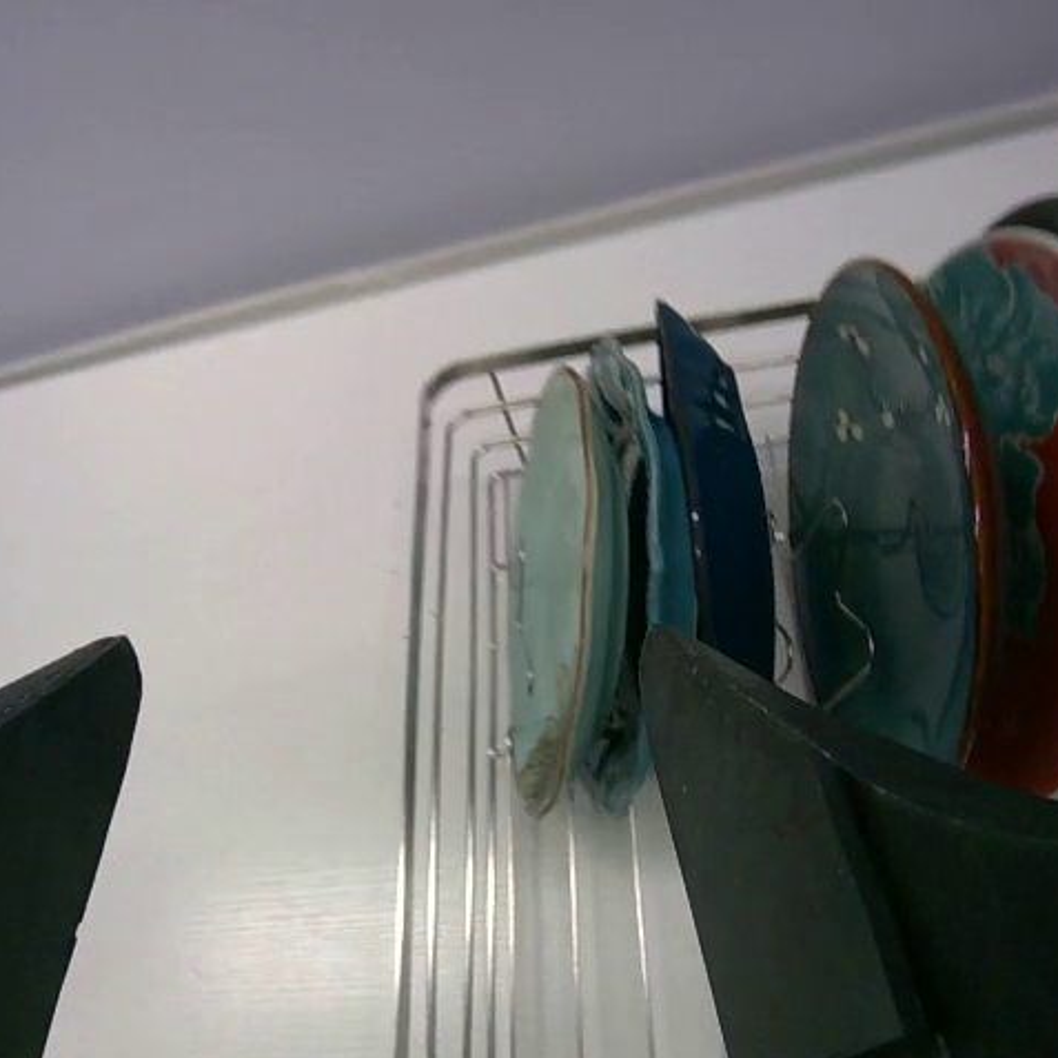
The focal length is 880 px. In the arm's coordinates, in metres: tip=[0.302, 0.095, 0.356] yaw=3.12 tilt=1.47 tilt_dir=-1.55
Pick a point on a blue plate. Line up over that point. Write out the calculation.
Blue plate: pixel (584, 631)
Spot straight below the gripper: (650, 944)
Error right in the image ≈ 0.010 m (measured in the arm's xy plane; from this camera angle, the point appears left of the landing spot)
Error up in the image ≈ 0.081 m
Image right, in the arm's axes = (cos(yaw), sin(yaw)) = (cos(3.12), sin(3.12)) = (-1.000, 0.022)
Image up, in the arm's axes = (-sin(yaw), cos(yaw)) = (-0.022, -1.000)
Move = error right · image right + error up · image up = 0.010 · (-1.000, 0.022) + 0.081 · (-0.022, -1.000) = (-0.012, -0.081) m
Goal = tip + move = (0.302, 0.095) + (-0.012, -0.081) = (0.290, 0.014) m
Length of the move = √((-0.012)² + (-0.081)²) = 0.082 m
Already lined up (within 0.02 m)? 0.082 ≥ 0.02, so no
